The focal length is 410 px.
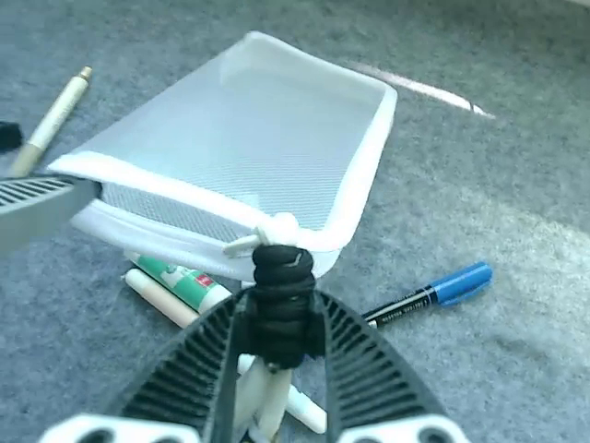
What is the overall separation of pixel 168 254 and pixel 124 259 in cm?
10.8

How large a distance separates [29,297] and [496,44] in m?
0.391

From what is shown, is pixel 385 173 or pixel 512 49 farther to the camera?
pixel 512 49

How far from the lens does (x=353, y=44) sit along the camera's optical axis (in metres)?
0.344

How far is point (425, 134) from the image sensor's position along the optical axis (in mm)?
306

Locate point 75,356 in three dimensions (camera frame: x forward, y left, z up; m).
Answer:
(0.225, 0.125, -0.073)

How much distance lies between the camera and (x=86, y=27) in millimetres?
339

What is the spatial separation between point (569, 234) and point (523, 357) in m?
0.093

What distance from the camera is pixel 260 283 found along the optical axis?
12.3cm

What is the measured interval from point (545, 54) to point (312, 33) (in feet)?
0.647

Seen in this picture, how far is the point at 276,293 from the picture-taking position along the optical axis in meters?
0.120

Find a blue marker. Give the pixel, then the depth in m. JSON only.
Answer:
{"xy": [433, 291], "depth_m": 0.248}

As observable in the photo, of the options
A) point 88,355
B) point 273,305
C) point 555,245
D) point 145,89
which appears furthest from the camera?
point 145,89

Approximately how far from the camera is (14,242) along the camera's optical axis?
0.133 m

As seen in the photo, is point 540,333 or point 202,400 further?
point 540,333

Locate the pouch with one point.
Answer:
(250, 138)

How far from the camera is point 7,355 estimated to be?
0.224 m

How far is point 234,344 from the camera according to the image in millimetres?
105

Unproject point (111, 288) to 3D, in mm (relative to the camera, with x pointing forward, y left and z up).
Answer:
(243, 114, -39)
